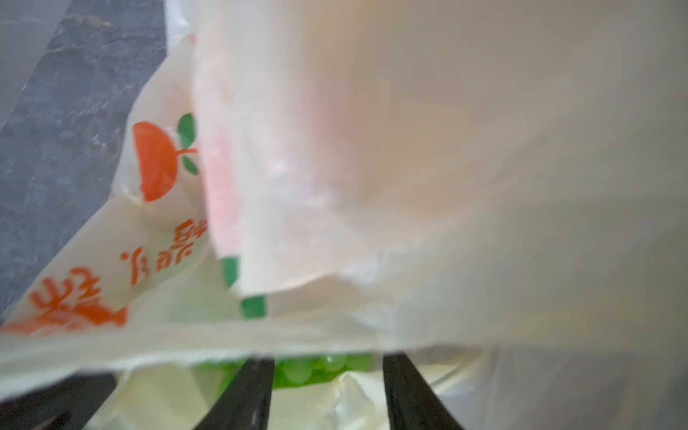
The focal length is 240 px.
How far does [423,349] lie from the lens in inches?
6.00

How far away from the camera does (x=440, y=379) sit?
14.9 cm

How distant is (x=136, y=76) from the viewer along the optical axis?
235 millimetres

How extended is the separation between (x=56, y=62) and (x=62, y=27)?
3.8 cm

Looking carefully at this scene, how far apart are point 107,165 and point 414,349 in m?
0.304

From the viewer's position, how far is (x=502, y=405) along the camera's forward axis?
146mm

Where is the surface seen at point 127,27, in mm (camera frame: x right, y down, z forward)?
(-205, -179, 244)

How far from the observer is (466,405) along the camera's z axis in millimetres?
147

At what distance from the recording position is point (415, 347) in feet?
0.496

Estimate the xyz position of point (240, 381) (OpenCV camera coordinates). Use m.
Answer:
(-0.026, 0.046, 0.071)

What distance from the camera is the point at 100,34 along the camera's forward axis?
25.1 centimetres

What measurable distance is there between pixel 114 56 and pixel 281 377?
0.323 meters

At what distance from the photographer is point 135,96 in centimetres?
23.2

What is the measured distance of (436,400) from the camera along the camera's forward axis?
63 millimetres

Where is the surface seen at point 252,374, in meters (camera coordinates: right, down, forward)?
(-0.024, 0.046, 0.074)

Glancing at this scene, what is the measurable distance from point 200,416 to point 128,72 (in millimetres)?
289
